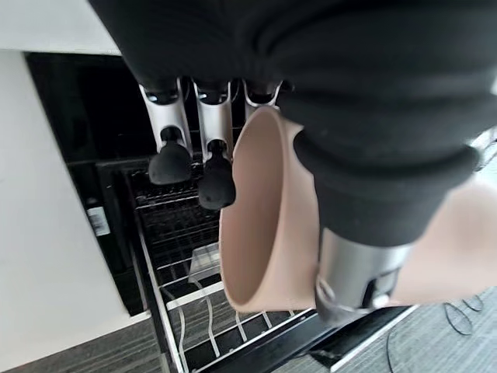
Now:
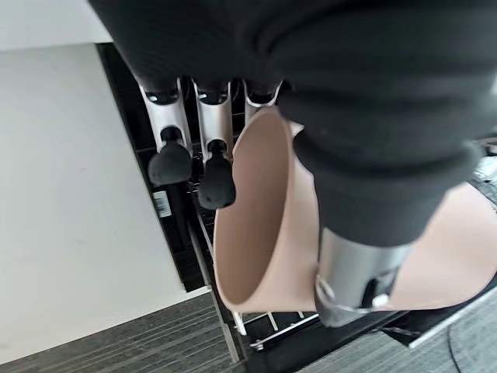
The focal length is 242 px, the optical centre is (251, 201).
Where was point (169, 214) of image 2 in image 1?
[107, 232]
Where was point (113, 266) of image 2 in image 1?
[42, 290]
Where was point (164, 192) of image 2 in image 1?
[101, 208]
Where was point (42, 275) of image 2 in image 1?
out of view
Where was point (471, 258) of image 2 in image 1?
hidden
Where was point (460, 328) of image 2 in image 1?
[397, 341]
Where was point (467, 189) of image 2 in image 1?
hidden
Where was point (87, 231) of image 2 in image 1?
[10, 251]
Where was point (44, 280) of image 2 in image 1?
out of view
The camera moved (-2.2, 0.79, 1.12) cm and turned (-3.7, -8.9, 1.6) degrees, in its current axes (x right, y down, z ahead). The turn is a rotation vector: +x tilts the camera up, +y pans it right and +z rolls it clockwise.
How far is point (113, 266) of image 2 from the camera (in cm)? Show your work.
In image 1: (42, 290)
Lens distortion: small
Corrected for the turn = (42, 290) rotated by (3.7, 8.9, -1.6) degrees = (106, 269)
Parallax in x = 106 − 113 = -7 px, too small to triangulate
Depth ≈ 46.5 cm
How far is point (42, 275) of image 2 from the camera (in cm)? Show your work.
In image 1: out of view, so can't triangulate
Depth ≈ 40.8 cm
